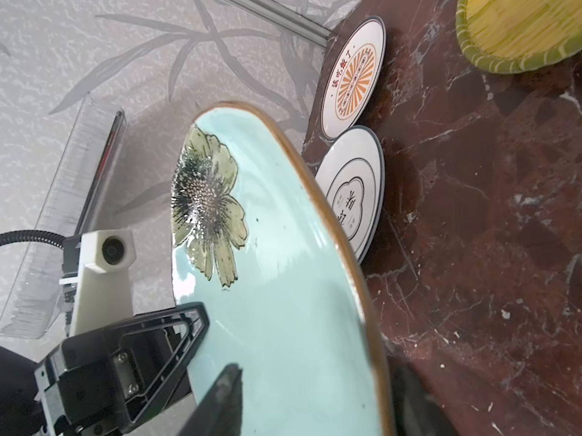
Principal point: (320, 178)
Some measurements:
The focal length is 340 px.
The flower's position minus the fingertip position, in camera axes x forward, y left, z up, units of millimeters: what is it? [109, 63, 37]
